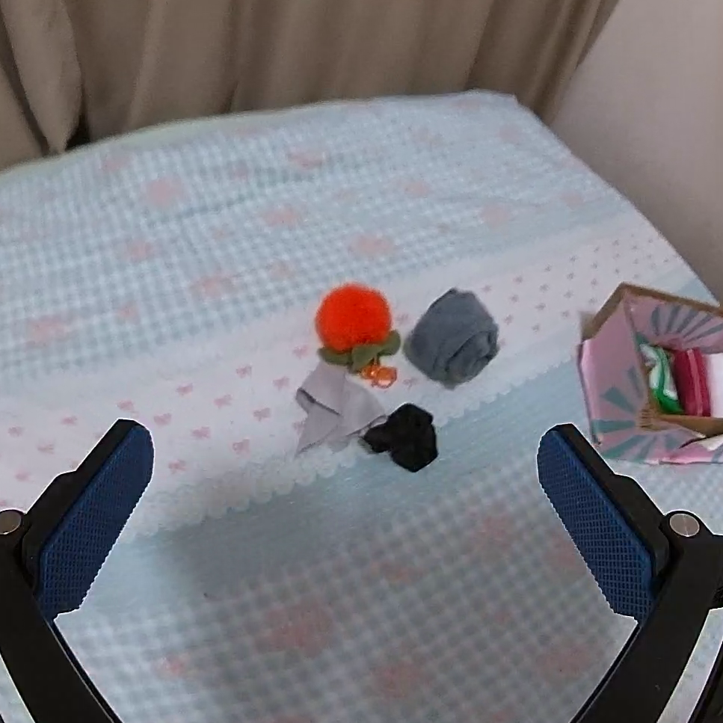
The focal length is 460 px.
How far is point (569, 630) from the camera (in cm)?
30.1
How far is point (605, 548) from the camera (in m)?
0.071
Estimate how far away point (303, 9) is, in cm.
65.0
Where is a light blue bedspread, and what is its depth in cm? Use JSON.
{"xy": [271, 621], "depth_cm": 29.7}
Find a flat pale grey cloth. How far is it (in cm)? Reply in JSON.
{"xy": [336, 409], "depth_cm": 42.8}
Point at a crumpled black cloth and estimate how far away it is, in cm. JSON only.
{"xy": [403, 435], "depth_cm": 40.3}
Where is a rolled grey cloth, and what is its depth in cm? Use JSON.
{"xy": [451, 338], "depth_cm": 44.1}
